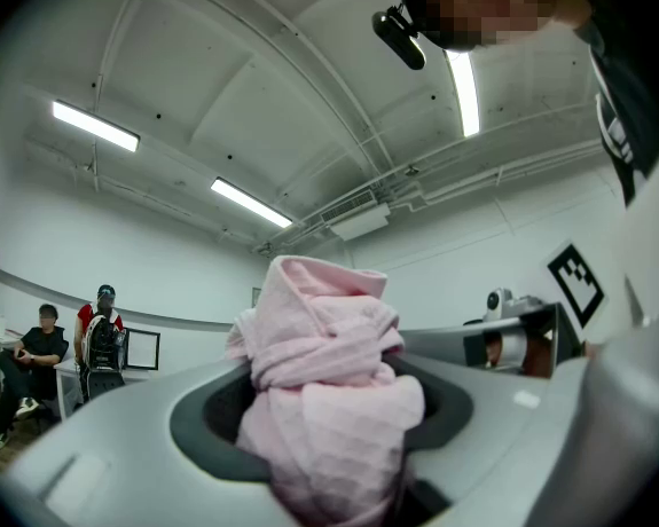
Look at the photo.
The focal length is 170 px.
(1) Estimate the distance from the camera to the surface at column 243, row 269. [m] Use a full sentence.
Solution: From where the picture was taken, the surface at column 243, row 269 is about 3.12 metres away.
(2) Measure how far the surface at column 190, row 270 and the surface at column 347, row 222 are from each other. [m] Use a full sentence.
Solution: Measured point to point, the surface at column 190, row 270 and the surface at column 347, row 222 are 2.61 metres apart.
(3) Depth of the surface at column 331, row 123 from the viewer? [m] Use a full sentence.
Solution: The surface at column 331, row 123 sits 1.65 metres from the camera.
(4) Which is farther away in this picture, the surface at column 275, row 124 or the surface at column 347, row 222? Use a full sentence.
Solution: From the camera's viewpoint, the farther of the surface at column 275, row 124 and the surface at column 347, row 222 is the surface at column 347, row 222.
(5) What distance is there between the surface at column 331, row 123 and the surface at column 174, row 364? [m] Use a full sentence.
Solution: The vector from the surface at column 331, row 123 to the surface at column 174, row 364 has a length of 3.79 metres.
